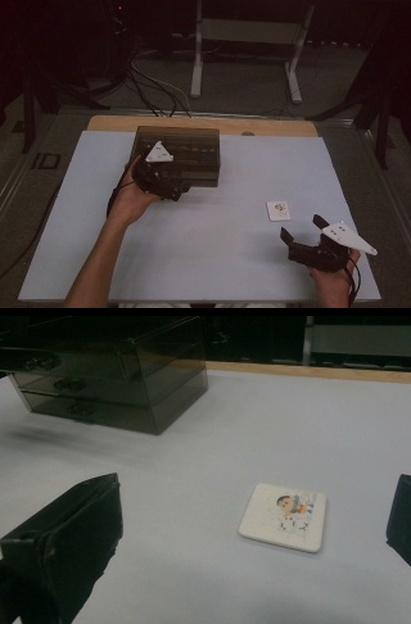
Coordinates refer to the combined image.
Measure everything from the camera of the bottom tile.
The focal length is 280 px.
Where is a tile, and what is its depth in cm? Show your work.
Position in the image: (283, 516)
Edge pixels: (245, 511), (324, 524)
Apparent size = sqrt((324 - 245)^2 + (524 - 511)^2) = 80 px
Actual size: about 5.9 cm
Depth = focal length * actual size / apparent size = 280 * 5.9 / 80 = 20.6 cm
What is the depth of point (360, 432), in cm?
29.8
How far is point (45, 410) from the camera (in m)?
0.389
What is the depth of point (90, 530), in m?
0.070
